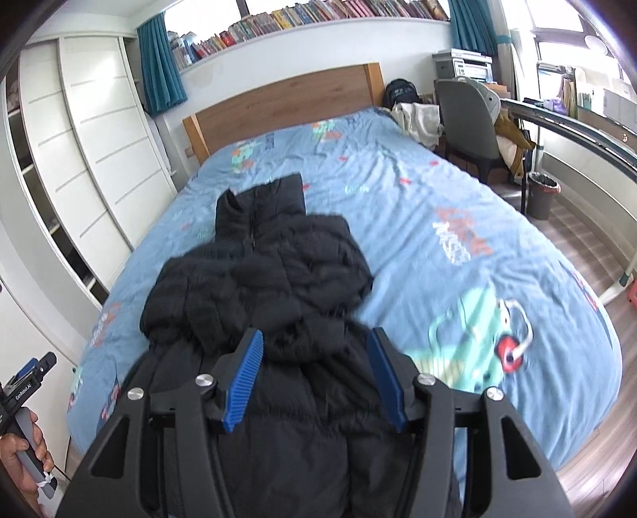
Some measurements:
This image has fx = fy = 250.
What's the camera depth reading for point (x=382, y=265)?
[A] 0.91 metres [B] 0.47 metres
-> B
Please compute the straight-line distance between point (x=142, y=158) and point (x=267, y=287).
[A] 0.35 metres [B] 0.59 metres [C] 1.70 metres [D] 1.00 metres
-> C
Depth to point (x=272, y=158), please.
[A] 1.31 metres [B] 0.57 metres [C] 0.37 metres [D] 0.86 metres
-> A
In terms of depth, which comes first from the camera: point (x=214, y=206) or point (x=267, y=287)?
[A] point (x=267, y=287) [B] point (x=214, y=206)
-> A
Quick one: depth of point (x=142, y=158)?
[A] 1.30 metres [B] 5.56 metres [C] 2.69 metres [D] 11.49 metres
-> A
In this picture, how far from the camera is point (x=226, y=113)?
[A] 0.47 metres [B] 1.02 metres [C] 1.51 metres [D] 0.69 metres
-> C
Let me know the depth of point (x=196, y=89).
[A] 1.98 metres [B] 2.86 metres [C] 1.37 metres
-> C
